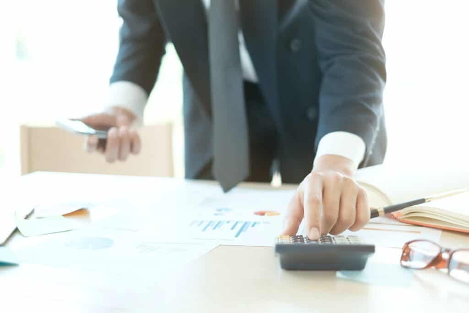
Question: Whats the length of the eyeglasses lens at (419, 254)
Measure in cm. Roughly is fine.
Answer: 5 cm

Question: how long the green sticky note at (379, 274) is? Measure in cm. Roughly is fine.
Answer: 10 cm

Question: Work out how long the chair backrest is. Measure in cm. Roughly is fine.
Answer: 38 cm

